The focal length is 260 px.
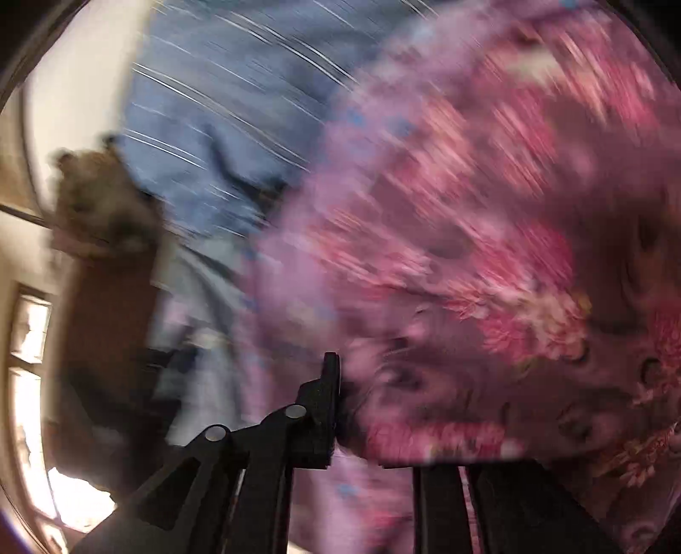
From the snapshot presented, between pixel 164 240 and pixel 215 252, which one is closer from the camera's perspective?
pixel 215 252

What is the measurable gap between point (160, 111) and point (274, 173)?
0.874 ft

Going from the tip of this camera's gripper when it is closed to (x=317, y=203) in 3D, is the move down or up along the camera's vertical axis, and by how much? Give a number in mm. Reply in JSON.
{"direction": "up", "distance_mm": 119}

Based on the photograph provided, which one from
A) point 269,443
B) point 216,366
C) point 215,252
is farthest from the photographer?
point 215,252

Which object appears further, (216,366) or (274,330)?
(216,366)

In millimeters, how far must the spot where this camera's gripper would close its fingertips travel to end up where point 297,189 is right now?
256

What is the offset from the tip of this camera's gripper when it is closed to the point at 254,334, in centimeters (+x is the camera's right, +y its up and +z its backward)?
(-10.1, -1.1, -14.5)

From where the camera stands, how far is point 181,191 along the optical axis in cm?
41.5

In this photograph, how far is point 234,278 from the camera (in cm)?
36.6

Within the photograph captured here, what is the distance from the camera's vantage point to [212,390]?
0.292m

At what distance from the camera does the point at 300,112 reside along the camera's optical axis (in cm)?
27.6

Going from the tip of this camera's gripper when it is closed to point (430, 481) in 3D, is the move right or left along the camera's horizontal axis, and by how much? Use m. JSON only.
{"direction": "right", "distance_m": 0.020}

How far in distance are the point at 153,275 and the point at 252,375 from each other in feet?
1.609

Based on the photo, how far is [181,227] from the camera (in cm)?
47.6

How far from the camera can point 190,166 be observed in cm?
37.1

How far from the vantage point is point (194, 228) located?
1.470 feet

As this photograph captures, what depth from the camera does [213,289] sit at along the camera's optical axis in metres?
0.367

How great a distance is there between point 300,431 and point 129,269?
2.248 ft

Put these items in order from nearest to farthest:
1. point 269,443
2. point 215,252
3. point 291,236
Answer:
point 269,443 → point 291,236 → point 215,252

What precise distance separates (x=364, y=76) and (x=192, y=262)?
398 mm

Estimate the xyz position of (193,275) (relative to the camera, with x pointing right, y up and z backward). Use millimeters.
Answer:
(-260, 27, -395)

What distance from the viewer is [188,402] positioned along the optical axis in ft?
0.979

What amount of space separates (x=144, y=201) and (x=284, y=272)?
0.564m

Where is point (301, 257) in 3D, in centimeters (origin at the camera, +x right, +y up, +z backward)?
(-4.0, 3.1, -23.5)

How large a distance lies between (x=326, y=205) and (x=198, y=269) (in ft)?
0.968

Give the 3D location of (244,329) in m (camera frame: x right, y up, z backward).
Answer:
(-0.126, -0.047, -0.309)

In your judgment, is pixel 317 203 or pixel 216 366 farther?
pixel 216 366
